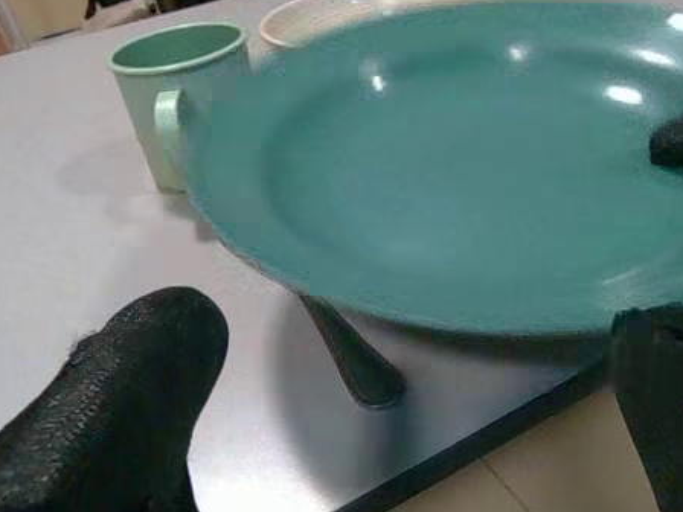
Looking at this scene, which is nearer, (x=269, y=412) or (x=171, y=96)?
(x=269, y=412)

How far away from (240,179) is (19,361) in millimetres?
136

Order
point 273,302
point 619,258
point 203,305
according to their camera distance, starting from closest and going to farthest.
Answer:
point 203,305
point 619,258
point 273,302

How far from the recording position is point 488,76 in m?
0.29

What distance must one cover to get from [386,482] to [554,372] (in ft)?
0.24

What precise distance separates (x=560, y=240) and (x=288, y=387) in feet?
0.37

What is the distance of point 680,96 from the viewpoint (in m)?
0.25

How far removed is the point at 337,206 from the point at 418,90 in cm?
8.5

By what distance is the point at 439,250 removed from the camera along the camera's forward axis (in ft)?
0.73

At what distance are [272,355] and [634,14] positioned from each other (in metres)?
0.22

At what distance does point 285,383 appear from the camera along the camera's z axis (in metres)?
0.24

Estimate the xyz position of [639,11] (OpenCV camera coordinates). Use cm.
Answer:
(13.4, -11.0, 27.4)

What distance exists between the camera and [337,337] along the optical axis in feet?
0.76

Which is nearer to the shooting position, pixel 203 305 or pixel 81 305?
pixel 203 305

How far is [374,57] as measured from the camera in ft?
0.97

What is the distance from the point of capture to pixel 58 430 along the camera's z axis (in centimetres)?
6.2

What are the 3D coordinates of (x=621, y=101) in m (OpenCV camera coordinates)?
(0.122, -0.068, 0.266)

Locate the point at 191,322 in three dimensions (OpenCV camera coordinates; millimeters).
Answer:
(-21, 10, 88)

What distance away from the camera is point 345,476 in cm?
20.4

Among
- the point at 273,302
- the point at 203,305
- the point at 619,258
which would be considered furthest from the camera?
the point at 273,302

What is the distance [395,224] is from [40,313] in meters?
0.18

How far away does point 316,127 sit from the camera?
0.27m

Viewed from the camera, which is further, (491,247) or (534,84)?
(534,84)
